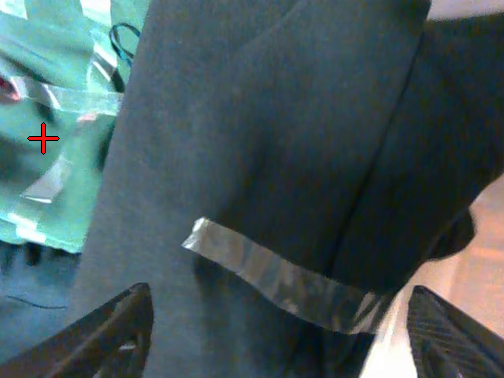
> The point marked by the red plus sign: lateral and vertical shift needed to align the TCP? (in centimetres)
left 11.8 centimeters, then up 2.4 centimeters
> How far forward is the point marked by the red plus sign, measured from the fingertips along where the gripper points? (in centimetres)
9.0 centimeters
